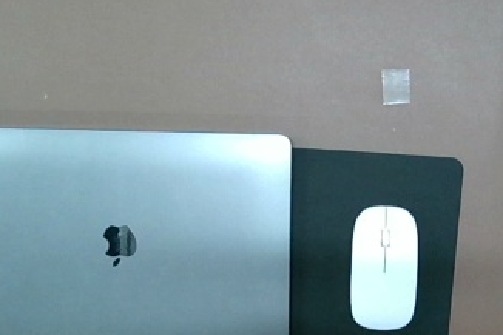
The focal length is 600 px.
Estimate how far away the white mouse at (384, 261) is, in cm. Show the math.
Real span ≈ 11.3 cm
Edge pixels: (384, 206), (384, 329)
Span in pixels = 329 − 206 = 123 px
Distance = focal length × real span ÷ span in pixels = 600 × 11.3 ÷ 123 = 55.1 cm
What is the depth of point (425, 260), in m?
0.54
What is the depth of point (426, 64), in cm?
51.8
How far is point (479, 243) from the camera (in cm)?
53.7
